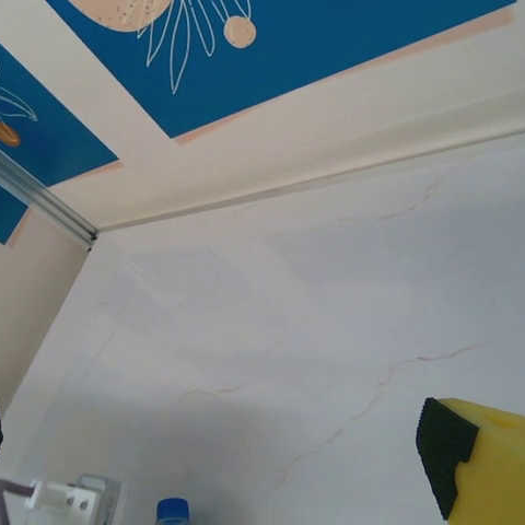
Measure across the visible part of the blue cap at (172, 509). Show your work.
Actual size ≈ 2.8 cm
Edge pixels: (158, 509), (188, 509)
Size in the image = 188 − 158 = 30 px
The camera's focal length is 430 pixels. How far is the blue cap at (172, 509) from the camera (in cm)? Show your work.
Depth = focal length × actual size ÷ size in the image = 430 × 2.8 ÷ 30 = 40.1 cm
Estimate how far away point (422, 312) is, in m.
0.388
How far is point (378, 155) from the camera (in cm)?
52.5
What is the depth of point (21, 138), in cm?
75.7
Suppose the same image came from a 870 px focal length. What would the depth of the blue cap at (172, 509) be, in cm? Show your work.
Depth = focal length × actual size ÷ size in the image = 870 × 2.8 ÷ 30 = 81.2 cm
